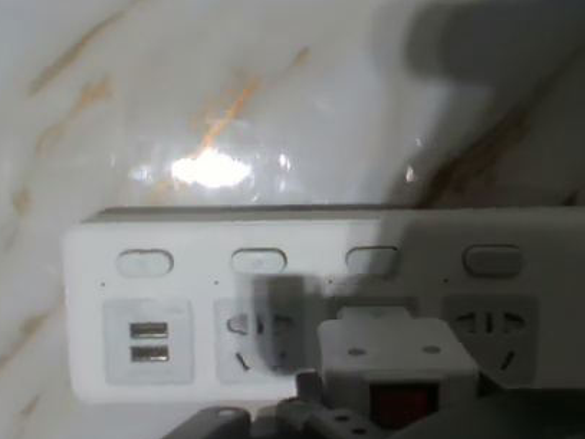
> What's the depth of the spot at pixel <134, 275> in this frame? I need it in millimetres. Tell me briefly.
Close to 236 millimetres.
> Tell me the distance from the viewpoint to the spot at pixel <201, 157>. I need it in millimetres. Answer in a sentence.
It's 269 millimetres away.
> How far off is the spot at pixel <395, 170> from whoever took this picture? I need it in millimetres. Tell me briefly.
Maybe 269 millimetres.
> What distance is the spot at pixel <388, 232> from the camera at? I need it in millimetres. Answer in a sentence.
That's 231 millimetres.
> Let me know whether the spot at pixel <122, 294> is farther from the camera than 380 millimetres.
nope
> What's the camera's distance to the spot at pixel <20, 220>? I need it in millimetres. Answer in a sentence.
I'd estimate 272 millimetres.
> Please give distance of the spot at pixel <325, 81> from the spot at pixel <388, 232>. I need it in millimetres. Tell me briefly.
Best guess: 72 millimetres.
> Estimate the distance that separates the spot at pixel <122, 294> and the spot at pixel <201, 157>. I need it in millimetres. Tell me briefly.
67 millimetres or so.
